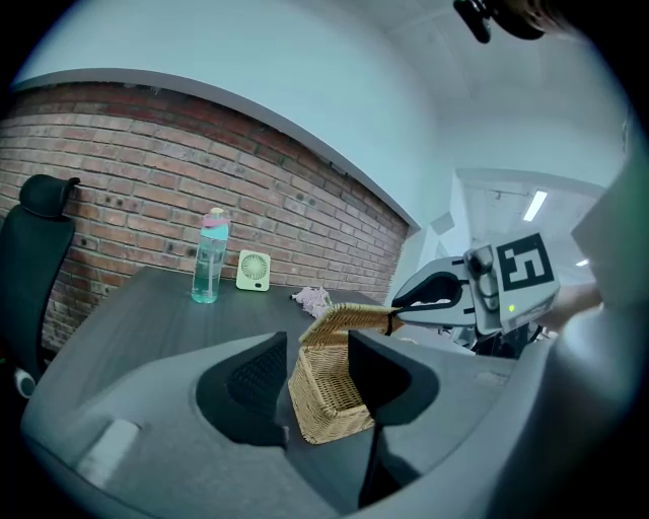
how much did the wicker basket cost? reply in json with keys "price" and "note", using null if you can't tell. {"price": null, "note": "can't tell the price from the photo"}
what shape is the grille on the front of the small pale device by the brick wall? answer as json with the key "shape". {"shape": "round"}
How far off is the lid near <350, 317> from the box near <328, 394>, in cm? A rough figure will do. 18cm
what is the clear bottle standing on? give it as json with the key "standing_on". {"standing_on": "dark grey table"}
